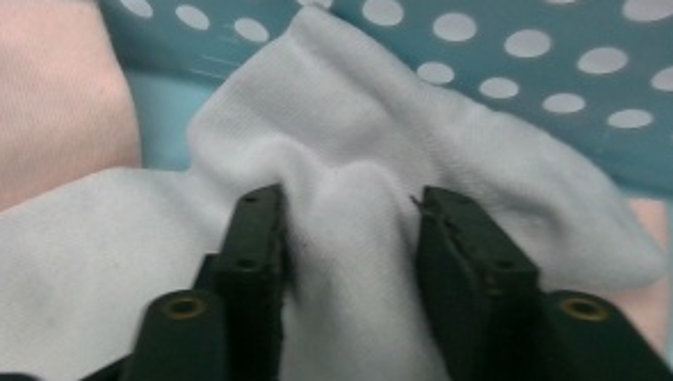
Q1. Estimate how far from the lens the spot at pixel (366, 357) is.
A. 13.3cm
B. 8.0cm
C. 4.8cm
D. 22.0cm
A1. B

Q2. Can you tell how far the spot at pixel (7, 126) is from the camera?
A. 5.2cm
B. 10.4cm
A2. B

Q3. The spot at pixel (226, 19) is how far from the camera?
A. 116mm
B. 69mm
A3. A

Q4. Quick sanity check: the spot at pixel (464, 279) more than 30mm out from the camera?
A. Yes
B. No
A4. A

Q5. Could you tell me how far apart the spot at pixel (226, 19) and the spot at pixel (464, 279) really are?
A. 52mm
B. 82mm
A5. B

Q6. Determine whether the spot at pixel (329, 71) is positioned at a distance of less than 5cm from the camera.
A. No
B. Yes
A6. A

